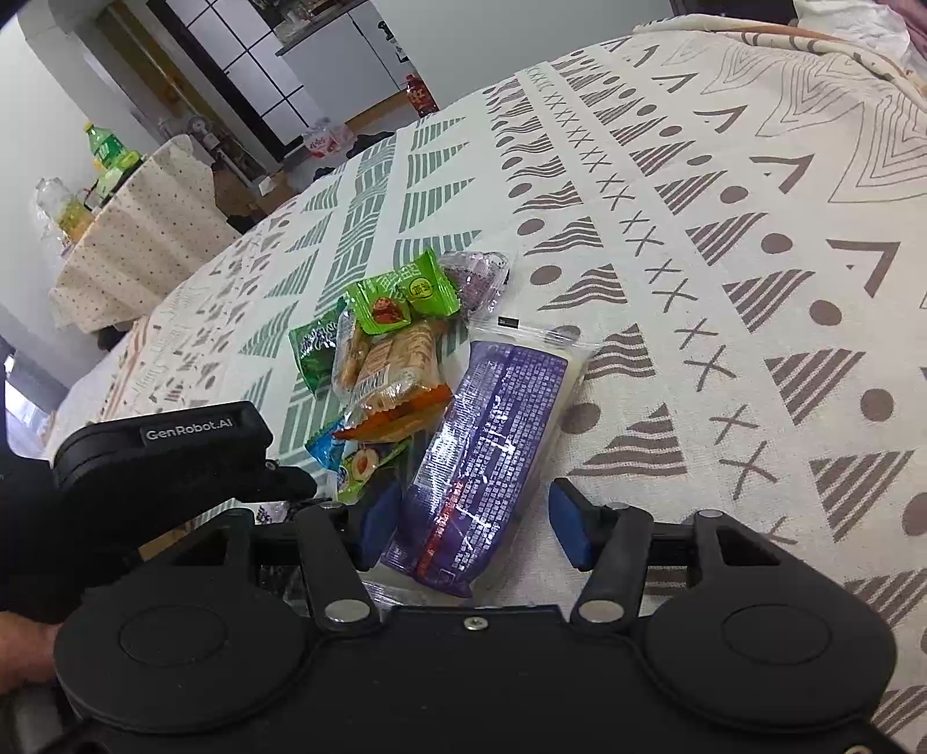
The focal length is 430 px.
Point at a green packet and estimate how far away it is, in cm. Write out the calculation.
Position in the image: (381, 299)
Edges: (357, 319), (448, 278)
Span in pixels = √((448 - 357)² + (319 - 278)²) = 100 px
True span ≈ 5.4 cm
Distance from the camera = focal length · true span / span in pixels = 430 · 5.4 / 100 = 23.2 cm
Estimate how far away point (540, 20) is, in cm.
100.5
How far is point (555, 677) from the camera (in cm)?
4.4
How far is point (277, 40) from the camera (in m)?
2.024
